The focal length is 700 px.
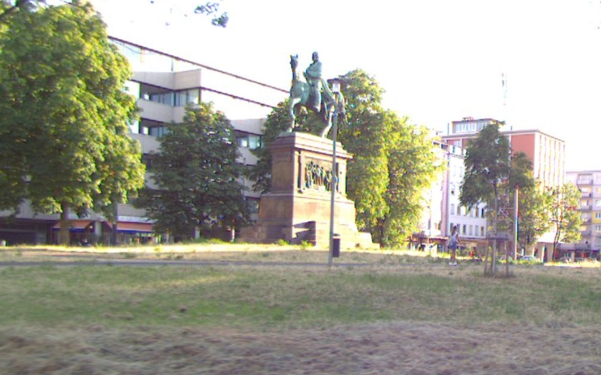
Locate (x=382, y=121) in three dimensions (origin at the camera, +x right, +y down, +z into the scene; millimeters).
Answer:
(7046, -5449, 60303)

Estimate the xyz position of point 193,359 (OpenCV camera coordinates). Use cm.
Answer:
(-103, 163, 713)

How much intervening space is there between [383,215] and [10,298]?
197ft

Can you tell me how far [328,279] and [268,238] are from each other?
21.0 meters

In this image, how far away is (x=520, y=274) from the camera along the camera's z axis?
19362 millimetres

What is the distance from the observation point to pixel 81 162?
45.9 meters

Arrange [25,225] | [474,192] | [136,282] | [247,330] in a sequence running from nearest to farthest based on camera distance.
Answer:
[247,330] → [136,282] → [474,192] → [25,225]

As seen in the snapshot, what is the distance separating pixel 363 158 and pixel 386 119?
6.18m

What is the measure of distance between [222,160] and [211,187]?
2732 millimetres

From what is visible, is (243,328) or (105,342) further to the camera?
(243,328)

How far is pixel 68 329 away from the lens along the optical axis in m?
8.14

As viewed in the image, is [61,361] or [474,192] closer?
[61,361]

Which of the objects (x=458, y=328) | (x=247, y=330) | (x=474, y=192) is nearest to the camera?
(x=247, y=330)

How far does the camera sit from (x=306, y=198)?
127 feet

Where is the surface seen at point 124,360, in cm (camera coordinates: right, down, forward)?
(-164, 161, 708)

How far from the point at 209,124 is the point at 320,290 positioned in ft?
177

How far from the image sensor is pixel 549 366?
704 cm

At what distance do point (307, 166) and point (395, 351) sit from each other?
1267 inches

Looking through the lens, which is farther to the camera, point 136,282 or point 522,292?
point 522,292

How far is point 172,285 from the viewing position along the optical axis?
1352 centimetres

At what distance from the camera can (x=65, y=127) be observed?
45.2 metres

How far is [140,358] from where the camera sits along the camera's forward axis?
23.5 feet

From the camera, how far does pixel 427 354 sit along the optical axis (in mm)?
7458
